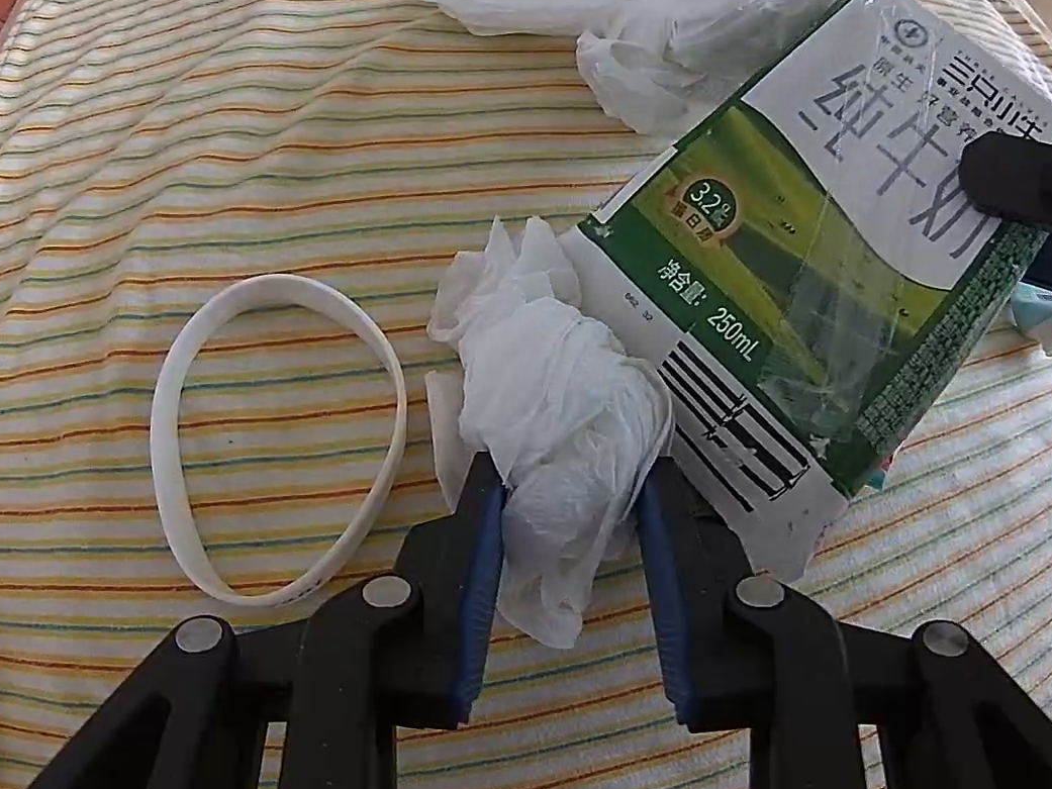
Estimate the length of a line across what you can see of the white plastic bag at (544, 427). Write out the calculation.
True size ≈ 4.8 cm
Opposite edges: (439, 478), (656, 374)
Size in pixels = √((656 − 439)² + (478 − 374)²) = 241 px
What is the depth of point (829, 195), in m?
0.120
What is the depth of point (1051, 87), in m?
0.284
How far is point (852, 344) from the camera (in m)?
0.112
